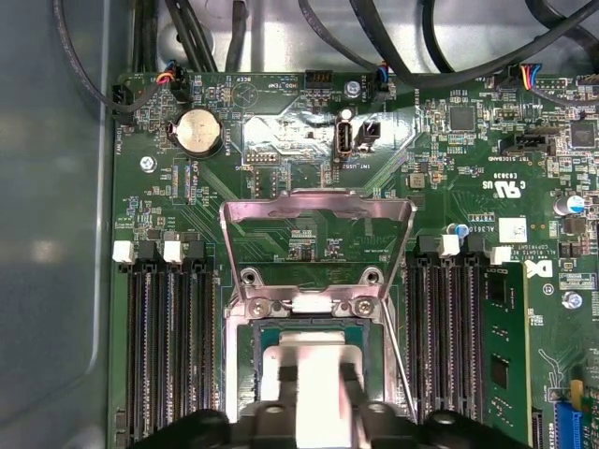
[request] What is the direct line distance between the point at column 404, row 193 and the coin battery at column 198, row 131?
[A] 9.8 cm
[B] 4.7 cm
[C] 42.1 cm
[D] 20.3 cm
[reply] A
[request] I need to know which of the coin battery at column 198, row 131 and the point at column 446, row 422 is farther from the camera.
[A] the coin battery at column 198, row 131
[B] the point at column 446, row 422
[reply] A
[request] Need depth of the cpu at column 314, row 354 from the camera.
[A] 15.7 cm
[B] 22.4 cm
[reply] A
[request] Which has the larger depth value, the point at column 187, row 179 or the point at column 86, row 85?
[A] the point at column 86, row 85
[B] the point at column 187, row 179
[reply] B
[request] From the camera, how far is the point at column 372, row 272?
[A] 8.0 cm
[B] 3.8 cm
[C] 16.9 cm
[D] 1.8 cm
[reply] C
